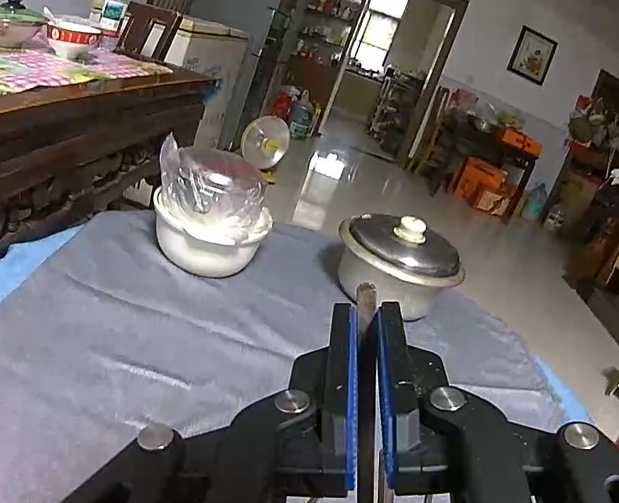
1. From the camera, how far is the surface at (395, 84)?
The surface at (395, 84) appears at a camera distance of 4.73 metres.
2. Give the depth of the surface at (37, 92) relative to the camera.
The surface at (37, 92) appears at a camera distance of 0.46 metres.
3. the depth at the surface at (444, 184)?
In this image, the depth of the surface at (444, 184) is roughly 4.54 metres.
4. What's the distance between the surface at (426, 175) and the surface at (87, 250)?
Going straight from the surface at (426, 175) to the surface at (87, 250) covers 4.41 metres.
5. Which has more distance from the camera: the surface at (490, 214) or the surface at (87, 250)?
Measured from the camera, the farther of the surface at (87, 250) and the surface at (490, 214) is the surface at (490, 214).
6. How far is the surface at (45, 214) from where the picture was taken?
From the lens, the surface at (45, 214) is about 0.56 metres away.
